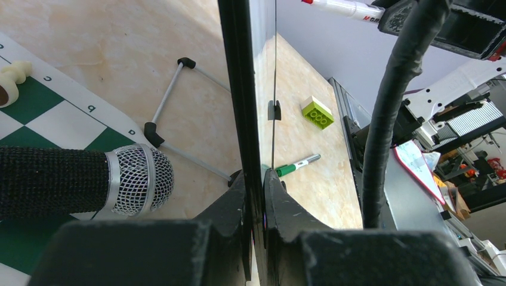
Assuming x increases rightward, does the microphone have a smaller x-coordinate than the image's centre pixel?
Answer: yes
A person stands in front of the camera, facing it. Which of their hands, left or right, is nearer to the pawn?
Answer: right
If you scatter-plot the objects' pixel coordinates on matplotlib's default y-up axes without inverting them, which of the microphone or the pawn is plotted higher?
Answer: the microphone
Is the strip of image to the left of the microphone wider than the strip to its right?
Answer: no
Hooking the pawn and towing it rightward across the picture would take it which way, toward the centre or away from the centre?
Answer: toward the centre
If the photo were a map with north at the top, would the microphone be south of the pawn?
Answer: yes
